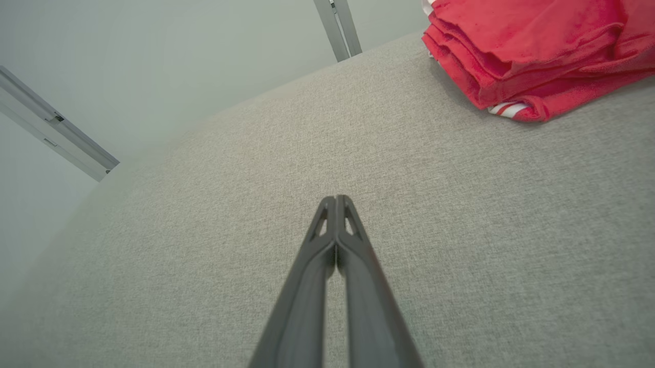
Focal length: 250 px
Depth estimate for the garment at pixel [511, 41], please.
A) 18.1 centimeters
B) 9.3 centimeters
C) 2.5 centimeters
D) 4.8 centimeters
A

Depth estimate for the spot at [129, 257], please.
A) 62.1 centimeters
B) 42.2 centimeters
C) 91.3 centimeters
D) 28.7 centimeters
D

Depth estimate for the spot at [560, 233], please.
A) 7.0 centimeters
B) 14.1 centimeters
C) 9.9 centimeters
B

Depth estimate for the spot at [194, 339], please.
A) 19.8 centimeters
B) 9.4 centimeters
A

Depth estimate for the spot at [549, 185], please.
A) 48.2 centimeters
B) 9.0 centimeters
C) 15.8 centimeters
D) 27.6 centimeters
C

Depth estimate for the spot at [67, 58], please.
A) 71.9 centimeters
B) 134.4 centimeters
A

